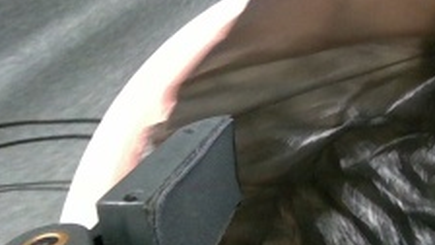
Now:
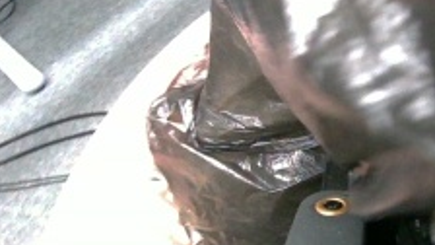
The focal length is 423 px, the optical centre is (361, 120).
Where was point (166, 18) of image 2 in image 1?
[111, 26]
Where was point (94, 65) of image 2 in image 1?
[28, 70]
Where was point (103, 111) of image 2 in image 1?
[37, 120]
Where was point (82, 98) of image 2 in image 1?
[13, 105]
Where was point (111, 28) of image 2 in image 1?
[50, 33]
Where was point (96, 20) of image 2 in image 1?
[32, 24]
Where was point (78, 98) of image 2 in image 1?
[8, 105]
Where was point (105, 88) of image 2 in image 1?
[40, 96]
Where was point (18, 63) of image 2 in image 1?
out of view
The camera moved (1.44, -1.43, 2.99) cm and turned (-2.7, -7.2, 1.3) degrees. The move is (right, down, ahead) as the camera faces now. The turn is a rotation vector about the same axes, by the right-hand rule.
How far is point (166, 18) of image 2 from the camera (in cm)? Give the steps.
Same point in image 1: (111, 26)
Lens distortion: small
Without the rotation = (111, 26) rotated by (2.7, 7.2, -1.3) degrees = (174, 16)
Disparity in x = 174 - 166 = 8 px, too small to triangulate
Depth by eye ~ 155.2 cm
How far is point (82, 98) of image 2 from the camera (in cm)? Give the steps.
Same point in image 1: (13, 105)
Lens distortion: too large to triangulate
Depth by eye ~ 136.8 cm
